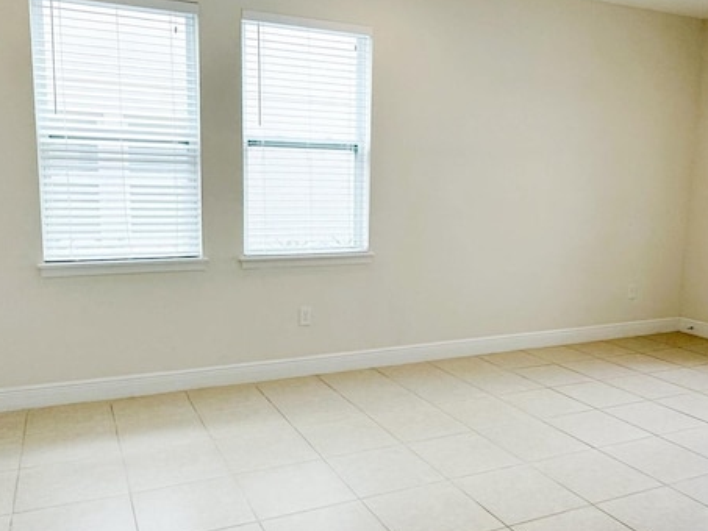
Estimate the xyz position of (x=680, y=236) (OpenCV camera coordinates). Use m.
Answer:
(2.84, -0.25, 5.29)

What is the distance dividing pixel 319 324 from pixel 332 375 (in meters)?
0.35

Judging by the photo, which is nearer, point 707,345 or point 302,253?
point 302,253

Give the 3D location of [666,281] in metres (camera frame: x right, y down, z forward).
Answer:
(2.72, 0.14, 5.31)

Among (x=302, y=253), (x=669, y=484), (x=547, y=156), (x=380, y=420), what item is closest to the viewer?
(x=669, y=484)

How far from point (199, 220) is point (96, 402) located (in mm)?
1165

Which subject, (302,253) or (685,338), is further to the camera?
(685,338)

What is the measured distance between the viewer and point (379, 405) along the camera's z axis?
11.6ft

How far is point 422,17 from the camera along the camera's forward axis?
4.08 m

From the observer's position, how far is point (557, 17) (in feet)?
14.8

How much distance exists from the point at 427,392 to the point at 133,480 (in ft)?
5.78

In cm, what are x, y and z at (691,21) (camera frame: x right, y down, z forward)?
(279, -202, 503)

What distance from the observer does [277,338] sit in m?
3.96

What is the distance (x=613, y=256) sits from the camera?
502 cm

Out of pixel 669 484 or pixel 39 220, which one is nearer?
pixel 669 484

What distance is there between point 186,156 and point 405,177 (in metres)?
1.41

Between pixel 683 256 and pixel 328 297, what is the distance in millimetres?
3307

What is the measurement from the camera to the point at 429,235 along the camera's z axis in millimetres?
4302

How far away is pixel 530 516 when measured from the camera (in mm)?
2345

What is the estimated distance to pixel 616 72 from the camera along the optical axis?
479 centimetres

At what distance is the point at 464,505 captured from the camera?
2424mm

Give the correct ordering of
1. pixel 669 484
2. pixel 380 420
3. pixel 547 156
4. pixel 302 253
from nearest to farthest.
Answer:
pixel 669 484
pixel 380 420
pixel 302 253
pixel 547 156

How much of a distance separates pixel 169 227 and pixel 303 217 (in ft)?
2.67
